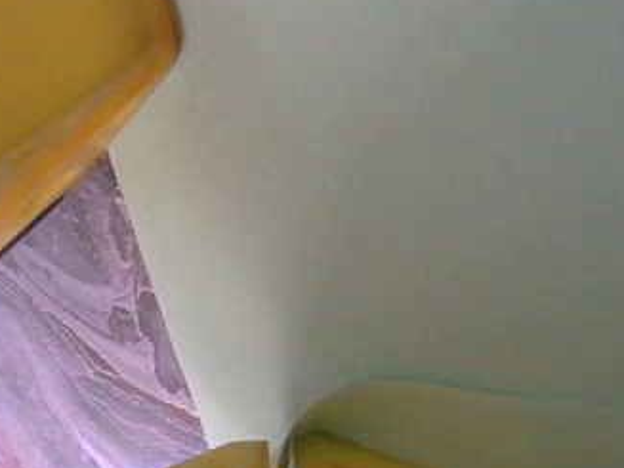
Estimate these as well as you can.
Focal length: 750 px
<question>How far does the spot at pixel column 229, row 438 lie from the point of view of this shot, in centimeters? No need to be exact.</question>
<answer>about 11 cm</answer>
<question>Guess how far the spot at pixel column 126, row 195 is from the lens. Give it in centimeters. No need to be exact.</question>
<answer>about 10 cm</answer>
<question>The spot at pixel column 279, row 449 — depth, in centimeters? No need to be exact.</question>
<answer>about 9 cm</answer>
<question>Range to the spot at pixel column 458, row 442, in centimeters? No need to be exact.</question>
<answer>about 7 cm</answer>
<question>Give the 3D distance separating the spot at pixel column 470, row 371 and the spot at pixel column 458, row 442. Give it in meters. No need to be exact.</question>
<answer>about 0.01 m</answer>
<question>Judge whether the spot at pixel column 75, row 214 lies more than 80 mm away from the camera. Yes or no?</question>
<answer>yes</answer>
